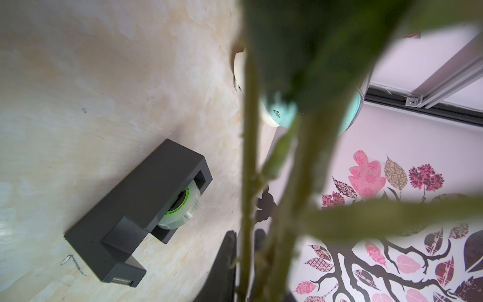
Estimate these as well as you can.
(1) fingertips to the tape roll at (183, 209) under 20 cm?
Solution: yes
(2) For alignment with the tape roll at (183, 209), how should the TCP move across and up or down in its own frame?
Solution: 5.6 cm to the left / 3.4 cm down
